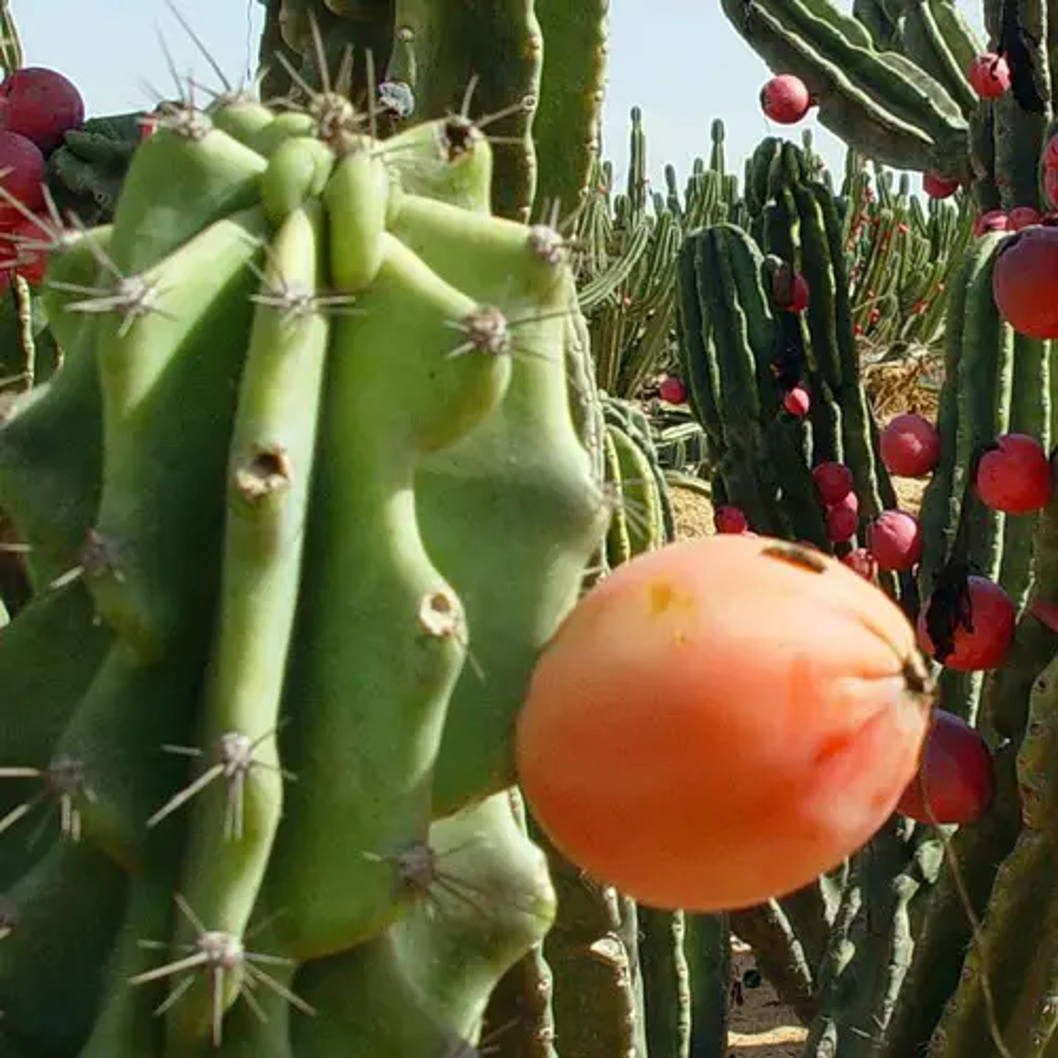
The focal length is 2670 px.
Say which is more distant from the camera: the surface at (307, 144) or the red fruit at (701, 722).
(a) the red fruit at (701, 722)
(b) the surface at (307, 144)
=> b
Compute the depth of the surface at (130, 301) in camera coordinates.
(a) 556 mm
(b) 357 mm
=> b
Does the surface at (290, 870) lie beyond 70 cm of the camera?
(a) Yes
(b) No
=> b
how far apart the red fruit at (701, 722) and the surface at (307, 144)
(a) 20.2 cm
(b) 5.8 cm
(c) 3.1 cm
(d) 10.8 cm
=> d
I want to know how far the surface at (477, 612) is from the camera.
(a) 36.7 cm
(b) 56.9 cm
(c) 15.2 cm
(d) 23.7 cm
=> a
